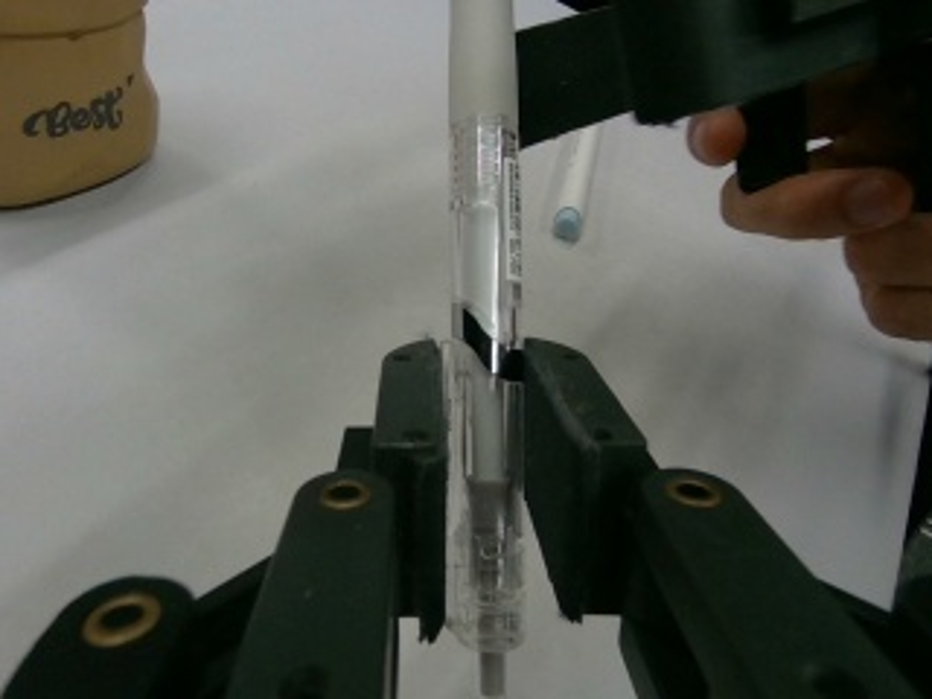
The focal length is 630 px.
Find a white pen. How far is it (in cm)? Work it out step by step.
Location: (484, 208)
Edge pixels: (446, 349), (519, 349)
Size in the image = 519 − 446 = 73 px
Physical size ≈ 1.0 cm
Depth = focal length × physical size / size in the image = 630 × 1.0 / 73 = 8.6 cm
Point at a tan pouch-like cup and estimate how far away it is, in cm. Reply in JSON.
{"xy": [13, 88], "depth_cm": 18.4}
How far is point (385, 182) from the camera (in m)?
0.28
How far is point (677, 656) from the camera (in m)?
0.06
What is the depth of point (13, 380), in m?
0.17
